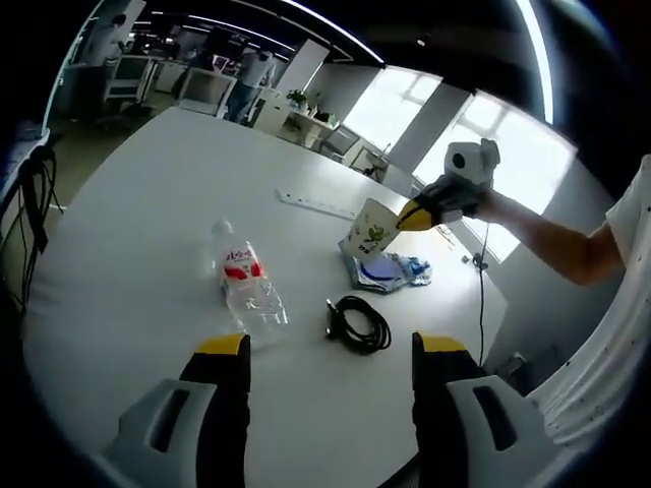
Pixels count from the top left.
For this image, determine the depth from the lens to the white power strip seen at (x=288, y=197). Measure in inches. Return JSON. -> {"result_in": 20.7}
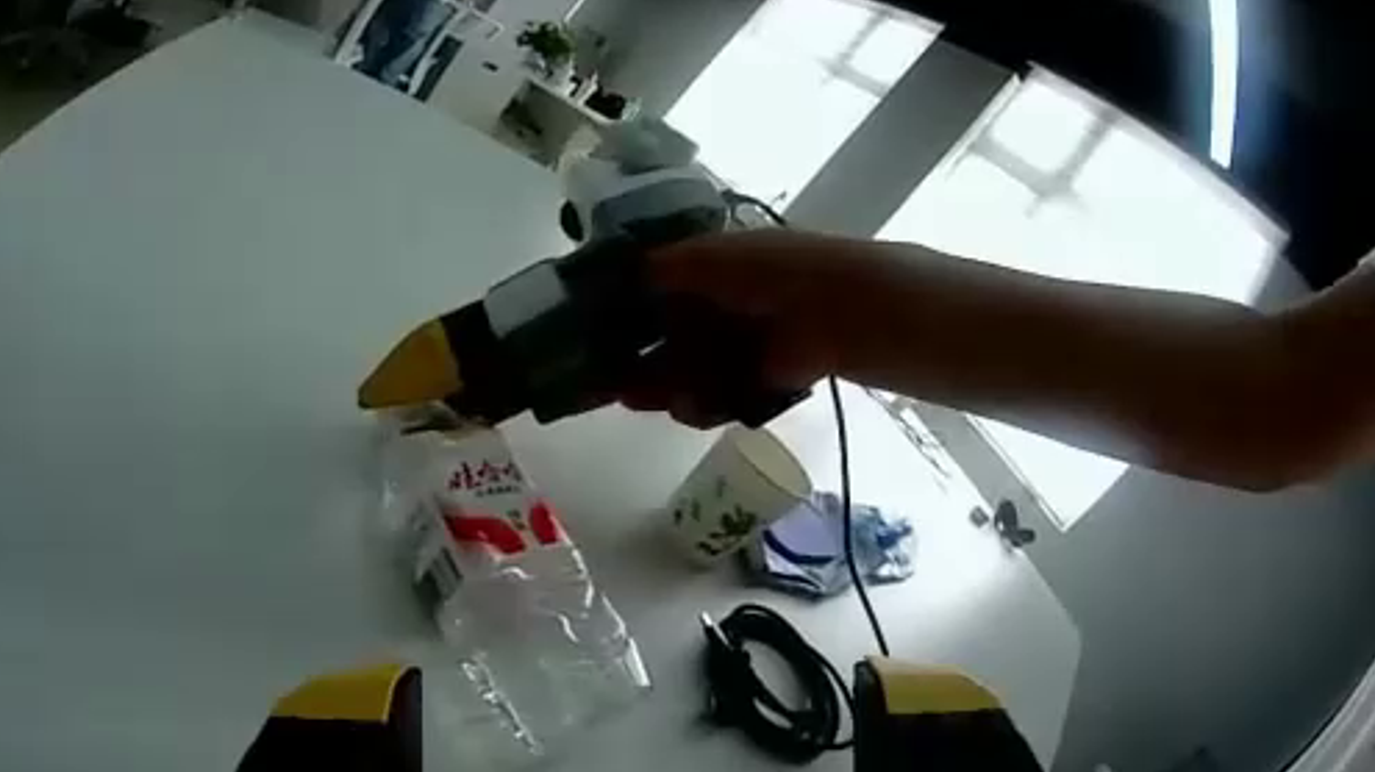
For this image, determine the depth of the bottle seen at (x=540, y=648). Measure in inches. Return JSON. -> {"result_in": 7.6}
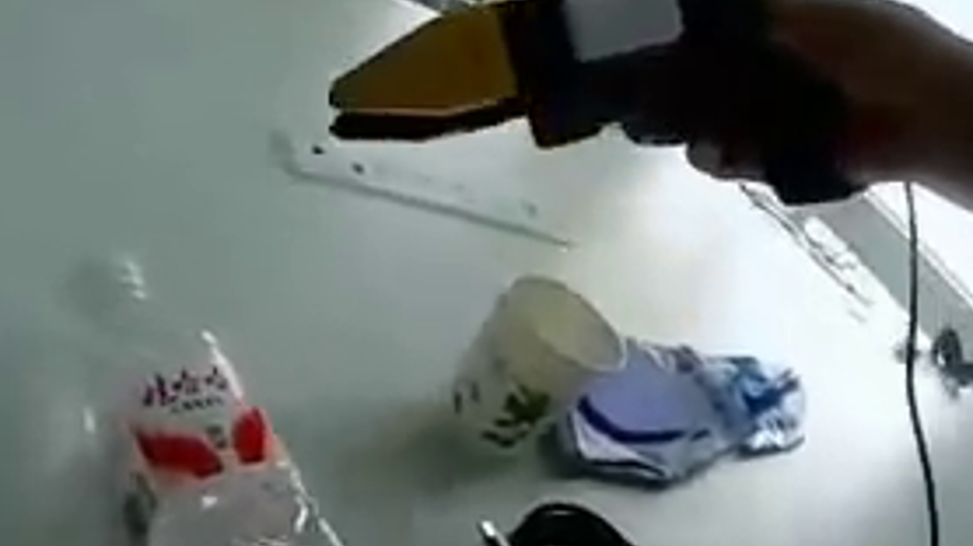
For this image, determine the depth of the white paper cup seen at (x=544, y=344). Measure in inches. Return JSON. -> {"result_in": 13.2}
